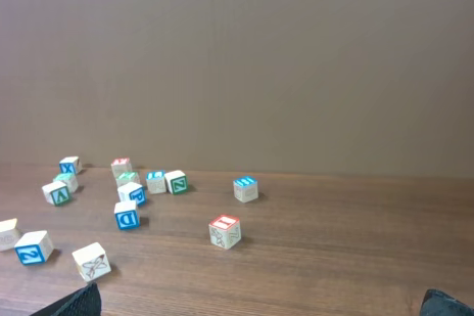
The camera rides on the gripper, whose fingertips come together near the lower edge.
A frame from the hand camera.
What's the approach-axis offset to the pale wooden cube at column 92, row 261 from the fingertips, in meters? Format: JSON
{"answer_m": 0.232}
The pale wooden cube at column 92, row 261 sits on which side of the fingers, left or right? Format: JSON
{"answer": "left"}
